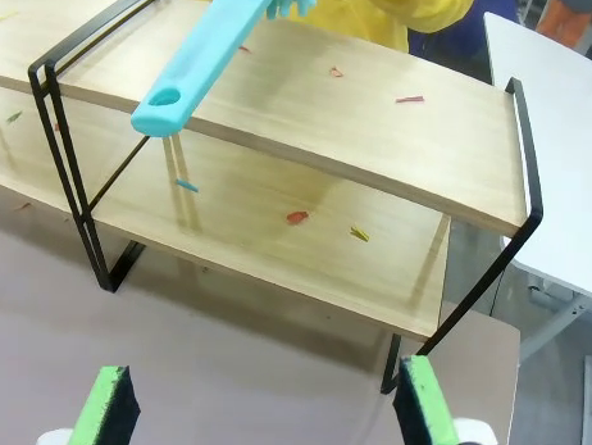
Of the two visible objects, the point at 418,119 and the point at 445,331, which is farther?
the point at 445,331

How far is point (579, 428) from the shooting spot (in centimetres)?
134.8

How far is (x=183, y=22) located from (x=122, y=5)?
66 mm

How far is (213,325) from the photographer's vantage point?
599 mm

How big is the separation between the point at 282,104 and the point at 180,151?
247 mm

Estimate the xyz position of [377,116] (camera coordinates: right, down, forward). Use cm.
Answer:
(6.7, -8.7, 37.0)

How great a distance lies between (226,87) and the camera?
364 millimetres

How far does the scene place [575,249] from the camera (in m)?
0.785

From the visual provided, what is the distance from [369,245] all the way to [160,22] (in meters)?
0.326

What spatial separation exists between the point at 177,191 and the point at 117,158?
0.326 feet

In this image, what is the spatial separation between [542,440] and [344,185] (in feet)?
4.409

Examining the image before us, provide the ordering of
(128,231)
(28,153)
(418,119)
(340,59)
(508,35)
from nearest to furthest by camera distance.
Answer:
(418,119) → (340,59) → (128,231) → (28,153) → (508,35)

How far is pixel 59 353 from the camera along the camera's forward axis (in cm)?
53.5

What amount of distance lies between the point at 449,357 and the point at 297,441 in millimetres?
247

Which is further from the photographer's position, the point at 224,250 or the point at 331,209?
the point at 331,209

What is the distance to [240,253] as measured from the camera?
482 mm

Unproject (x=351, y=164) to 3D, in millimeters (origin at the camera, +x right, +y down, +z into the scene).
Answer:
(40, -41, 329)

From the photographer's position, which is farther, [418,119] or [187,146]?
[187,146]

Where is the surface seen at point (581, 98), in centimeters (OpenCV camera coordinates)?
(86.1, -37.6, 118.0)

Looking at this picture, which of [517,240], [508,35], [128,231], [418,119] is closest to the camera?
[517,240]

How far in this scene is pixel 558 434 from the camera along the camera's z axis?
1332mm

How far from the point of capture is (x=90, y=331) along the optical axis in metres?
0.563

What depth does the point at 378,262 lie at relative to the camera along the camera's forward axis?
502 millimetres
